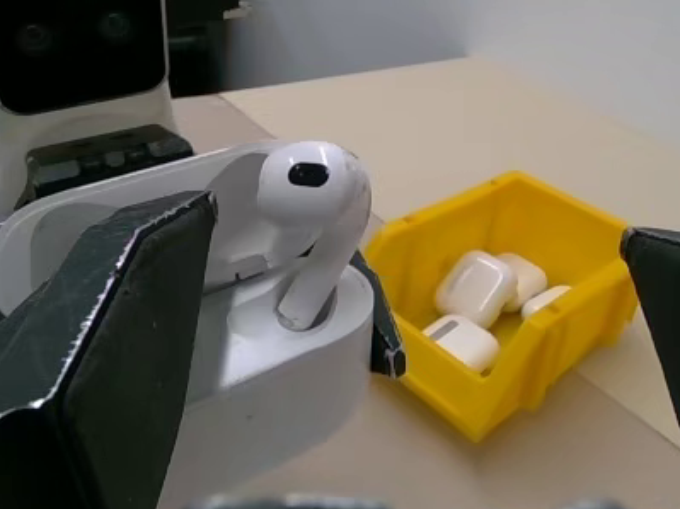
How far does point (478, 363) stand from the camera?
38.4cm

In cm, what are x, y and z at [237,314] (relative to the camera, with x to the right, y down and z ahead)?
(-1.8, 1.1, 12.4)

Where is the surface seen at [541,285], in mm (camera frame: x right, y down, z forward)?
(135, 20, 448)

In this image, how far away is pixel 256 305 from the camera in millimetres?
126

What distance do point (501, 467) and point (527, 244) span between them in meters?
0.182

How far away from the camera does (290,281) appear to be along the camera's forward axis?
12.6 centimetres

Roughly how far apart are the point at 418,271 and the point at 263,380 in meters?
0.322

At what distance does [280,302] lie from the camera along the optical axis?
12.5 cm

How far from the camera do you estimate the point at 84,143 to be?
17.1 cm

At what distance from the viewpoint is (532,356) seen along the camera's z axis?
0.341 meters

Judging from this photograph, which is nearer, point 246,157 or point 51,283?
point 51,283

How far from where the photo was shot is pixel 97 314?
64mm

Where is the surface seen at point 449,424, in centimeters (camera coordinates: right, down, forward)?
(5.9, 9.1, 36.8)

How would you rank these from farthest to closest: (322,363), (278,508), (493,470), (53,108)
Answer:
(493,470) → (53,108) → (322,363) → (278,508)

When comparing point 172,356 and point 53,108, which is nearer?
point 172,356

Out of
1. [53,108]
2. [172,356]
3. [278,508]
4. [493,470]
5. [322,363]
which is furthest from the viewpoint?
[493,470]

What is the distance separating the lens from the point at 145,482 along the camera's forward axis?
7.3cm

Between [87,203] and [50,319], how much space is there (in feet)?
0.246

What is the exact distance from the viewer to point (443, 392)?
0.364 meters

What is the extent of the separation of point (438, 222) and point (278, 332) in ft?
1.040

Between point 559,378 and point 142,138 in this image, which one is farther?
point 559,378

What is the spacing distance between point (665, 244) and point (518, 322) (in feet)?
1.173
